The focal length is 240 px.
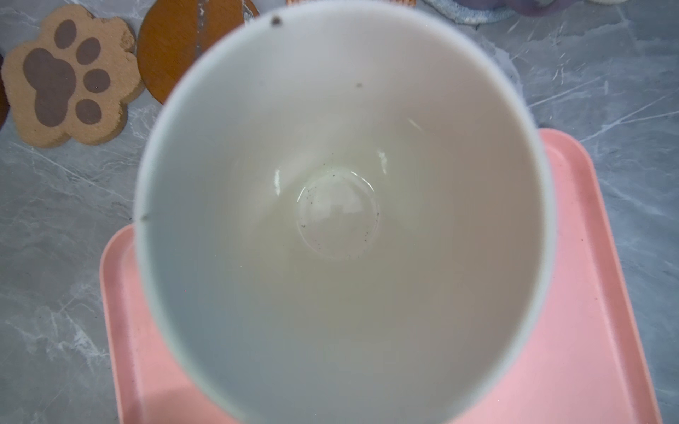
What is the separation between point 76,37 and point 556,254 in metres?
0.431

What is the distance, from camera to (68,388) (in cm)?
19.8

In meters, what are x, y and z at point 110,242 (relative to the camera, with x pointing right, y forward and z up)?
(-0.174, 0.188, -0.026)

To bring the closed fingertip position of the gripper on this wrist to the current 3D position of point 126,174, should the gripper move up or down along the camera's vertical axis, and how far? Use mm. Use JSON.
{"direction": "up", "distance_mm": 78}

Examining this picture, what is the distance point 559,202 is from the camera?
0.184 metres

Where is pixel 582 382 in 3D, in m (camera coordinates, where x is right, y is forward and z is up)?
(0.186, 0.176, -0.121)

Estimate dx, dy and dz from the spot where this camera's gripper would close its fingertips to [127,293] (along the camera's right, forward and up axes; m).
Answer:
(-0.167, 0.102, -0.015)

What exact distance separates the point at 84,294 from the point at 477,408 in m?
0.328

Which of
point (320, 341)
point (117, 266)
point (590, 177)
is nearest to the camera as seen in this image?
point (320, 341)

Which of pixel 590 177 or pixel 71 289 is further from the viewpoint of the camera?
pixel 71 289

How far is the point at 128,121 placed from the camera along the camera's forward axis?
0.208 meters

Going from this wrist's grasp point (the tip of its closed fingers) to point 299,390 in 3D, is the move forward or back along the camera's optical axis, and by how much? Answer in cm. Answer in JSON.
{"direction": "back", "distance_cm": 2.7}

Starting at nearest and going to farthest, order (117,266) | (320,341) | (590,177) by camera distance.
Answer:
1. (320,341)
2. (590,177)
3. (117,266)

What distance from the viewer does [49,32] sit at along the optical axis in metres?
0.209

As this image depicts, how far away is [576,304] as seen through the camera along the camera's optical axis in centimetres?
17.9

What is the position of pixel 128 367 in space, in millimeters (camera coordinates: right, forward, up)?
(-161, 190, -119)

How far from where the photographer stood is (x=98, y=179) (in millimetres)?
206

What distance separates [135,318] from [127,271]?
3.7cm

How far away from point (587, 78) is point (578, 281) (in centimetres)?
15.1

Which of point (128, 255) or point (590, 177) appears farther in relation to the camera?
point (128, 255)

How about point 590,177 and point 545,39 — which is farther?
point 545,39

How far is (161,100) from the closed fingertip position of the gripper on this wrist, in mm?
217

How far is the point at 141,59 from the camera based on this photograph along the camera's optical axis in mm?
198

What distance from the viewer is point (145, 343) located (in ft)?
0.633

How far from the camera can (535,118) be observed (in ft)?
0.629

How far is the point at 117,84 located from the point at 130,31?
48 mm

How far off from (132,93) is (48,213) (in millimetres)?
123
